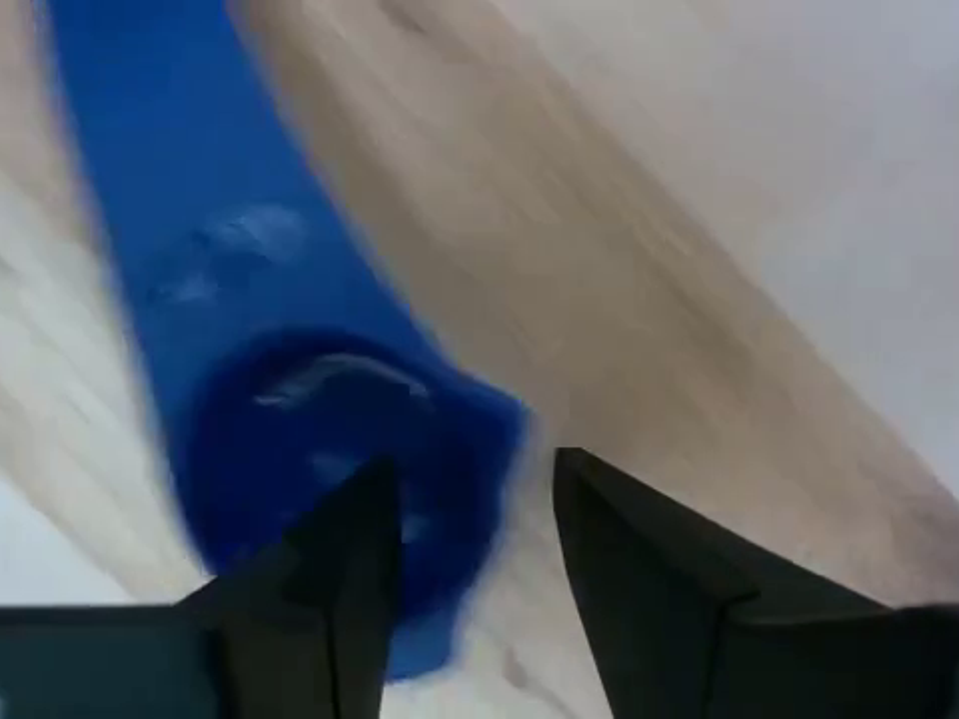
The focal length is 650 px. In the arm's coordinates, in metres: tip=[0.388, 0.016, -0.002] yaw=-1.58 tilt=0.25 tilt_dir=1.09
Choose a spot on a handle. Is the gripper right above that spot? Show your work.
Handle: pixel (170, 180)
Spot straight below the gripper: (475, 479)
Gap right in the image ≈ -0.050 m
Gap up in the image ≈ 0.050 m
Image right, in the arm's axes = (cos(yaw), sin(yaw)) = (cos(-1.58), sin(-1.58)) = (-0.009, -1.000)
Image up, in the arm's axes = (-sin(yaw), cos(yaw)) = (1.000, -0.009)
Move = gap right × image right + gap up × image up = -0.050 × (-0.009, -1.000) + 0.050 × (1.000, -0.009) = (0.050, 0.050) m
New position = tip + move = (0.388, 0.016) + (0.050, 0.050) = (0.438, 0.066) m
Distance to move = √(0.050² + 0.050²) = 0.071 m
Lined up (within 0.02 m)? 0.071 ≥ 0.02, so no
